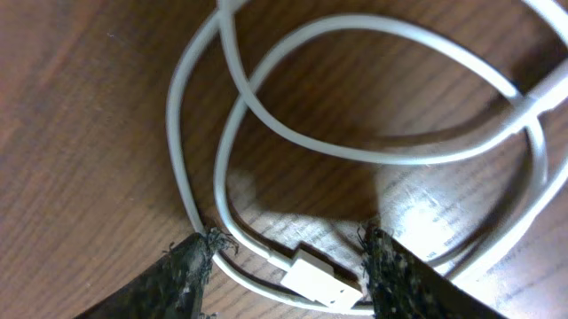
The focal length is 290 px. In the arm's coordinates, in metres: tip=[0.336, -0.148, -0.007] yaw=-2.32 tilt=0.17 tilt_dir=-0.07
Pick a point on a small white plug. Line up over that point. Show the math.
Small white plug: pixel (311, 279)
Going straight down, the gripper lands at: (282, 254)
Error right in the image: about 0.011 m
Error up in the image: about -0.009 m
Image right, in the arm's axes = (cos(yaw), sin(yaw)) = (cos(-2.32), sin(-2.32)) = (-0.681, -0.732)
Image up, in the arm's axes = (-sin(yaw), cos(yaw)) = (0.732, -0.681)
Move = error right * image right + error up * image up = 0.011 * (-0.681, -0.732) + (-0.009) * (0.732, -0.681) = (-0.014, -0.002) m
New position = tip + move = (0.336, -0.148) + (-0.014, -0.002) = (0.322, -0.150) m
Distance to move = sqrt((-0.014)^2 + (-0.002)^2) = 0.014 m
Lined up to begin with (within 0.02 m)? 0.014 < 0.02, so yes
